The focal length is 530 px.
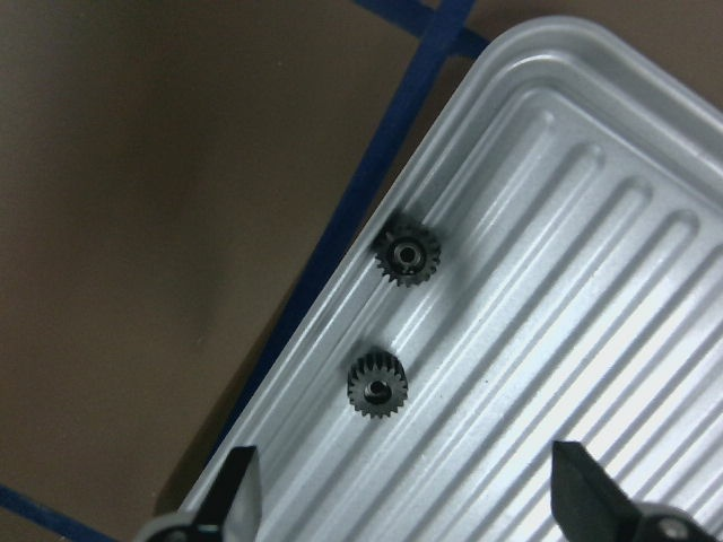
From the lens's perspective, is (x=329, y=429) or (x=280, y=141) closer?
(x=280, y=141)

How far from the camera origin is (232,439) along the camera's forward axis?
196 mm

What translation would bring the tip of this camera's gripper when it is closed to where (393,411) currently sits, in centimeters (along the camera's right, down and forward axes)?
(-0.1, -0.8, 2.7)

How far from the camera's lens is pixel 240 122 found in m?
0.18

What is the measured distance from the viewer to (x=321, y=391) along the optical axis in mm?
198

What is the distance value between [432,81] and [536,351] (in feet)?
0.33

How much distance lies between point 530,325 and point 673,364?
0.05m

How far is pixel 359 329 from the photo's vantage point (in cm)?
19.2

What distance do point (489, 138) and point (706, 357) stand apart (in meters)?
0.11

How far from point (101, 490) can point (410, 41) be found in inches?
8.33

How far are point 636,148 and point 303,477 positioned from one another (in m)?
0.17

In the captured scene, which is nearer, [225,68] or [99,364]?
[225,68]

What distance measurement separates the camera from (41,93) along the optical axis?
0.18 m

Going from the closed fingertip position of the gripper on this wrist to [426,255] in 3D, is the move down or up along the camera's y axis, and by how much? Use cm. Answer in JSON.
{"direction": "up", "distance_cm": 6.3}

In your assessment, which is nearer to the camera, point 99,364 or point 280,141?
point 280,141

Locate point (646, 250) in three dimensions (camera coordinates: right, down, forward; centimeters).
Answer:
(9.7, -0.7, 18.0)

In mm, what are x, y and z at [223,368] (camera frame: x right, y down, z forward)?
(-54, 37, 201)

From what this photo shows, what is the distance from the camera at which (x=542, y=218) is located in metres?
0.18

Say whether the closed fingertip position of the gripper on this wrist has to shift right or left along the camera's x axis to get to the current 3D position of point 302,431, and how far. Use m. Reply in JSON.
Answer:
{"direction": "left", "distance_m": 0.036}

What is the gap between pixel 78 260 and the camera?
7.67 inches

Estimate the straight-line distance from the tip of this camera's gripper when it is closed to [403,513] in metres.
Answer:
0.06

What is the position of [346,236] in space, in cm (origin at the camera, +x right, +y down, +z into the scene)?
(-0.6, -1.2, 18.7)

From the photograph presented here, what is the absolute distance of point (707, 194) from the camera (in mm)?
175

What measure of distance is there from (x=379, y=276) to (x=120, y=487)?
140 millimetres

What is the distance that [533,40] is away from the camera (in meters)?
0.16
